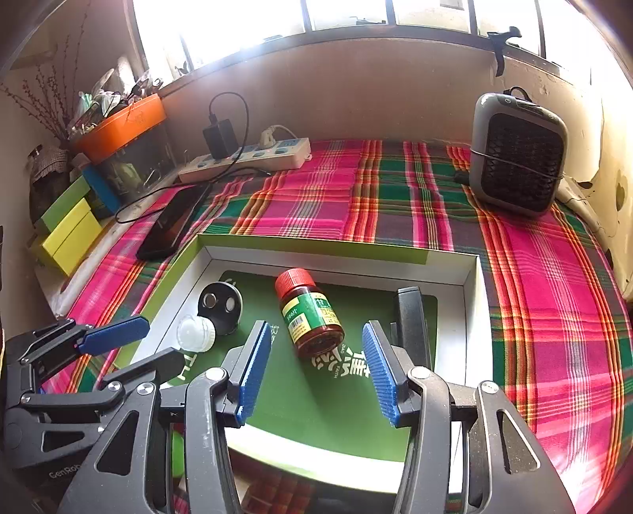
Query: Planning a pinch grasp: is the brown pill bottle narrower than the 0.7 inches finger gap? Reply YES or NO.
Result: NO
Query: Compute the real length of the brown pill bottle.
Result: 2.4 inches
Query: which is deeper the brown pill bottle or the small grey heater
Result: the small grey heater
